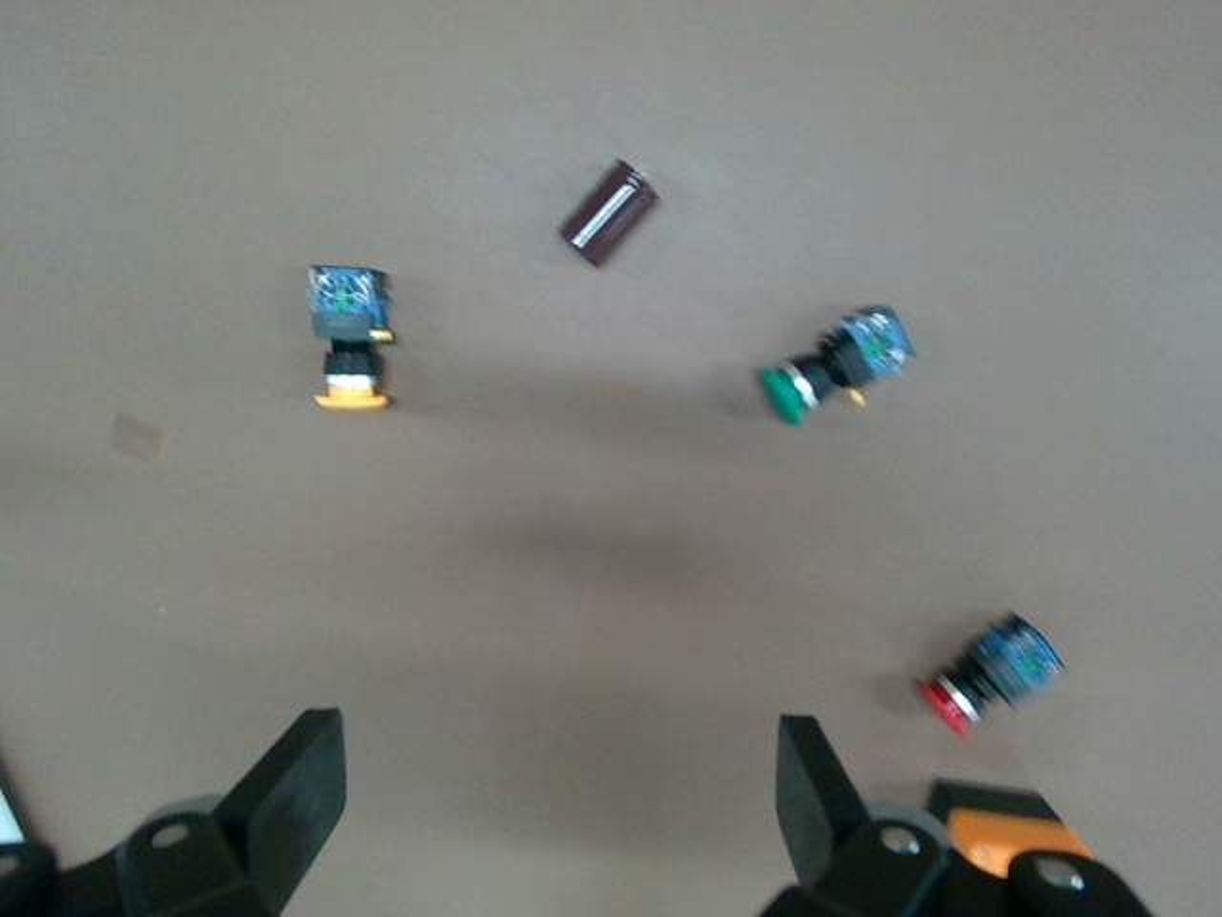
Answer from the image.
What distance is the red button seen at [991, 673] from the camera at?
In camera coordinates, the red button seen at [991, 673] has a depth of 17.7 inches.
